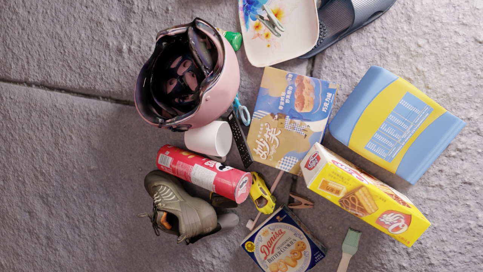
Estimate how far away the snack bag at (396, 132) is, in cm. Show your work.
Endpoints: (350, 92), (439, 155)
Physical span ≈ 20.9 cm
Span in pixels = sqrt((439 - 350)^2 + (155 - 92)^2) = 109 px
Focal length ≈ 350 px
Depth = focal length * physical span / span in pixels = 350 * 20.9 / 109 = 67.1 cm
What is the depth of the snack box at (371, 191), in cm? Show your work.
Endpoints: (302, 159), (423, 232)
Physical span ≈ 26.7 cm
Span in pixels = sqrt((423 - 302)^2 + (232 - 159)^2) = 141 px
Depth = focal length * physical span / span in pixels = 350 * 26.7 / 141 = 66.3 cm
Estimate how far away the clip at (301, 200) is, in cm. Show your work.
Endpoints: (288, 204), (312, 207)
Physical span ≈ 5.6 cm
Span in pixels = sqrt((312 - 288)^2 + (207 - 204)^2) = 24 px
Depth = focal length * physical span / span in pixels = 350 * 5.6 / 24 = 81.7 cm
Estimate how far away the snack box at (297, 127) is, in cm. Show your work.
Endpoints: (303, 75), (279, 169)
Physical span ≈ 20.9 cm
Span in pixels = sqrt((303 - 279)^2 + (169 - 75)^2) = 97 px
Depth = focal length * physical span / span in pixels = 350 * 20.9 / 97 = 75.4 cm
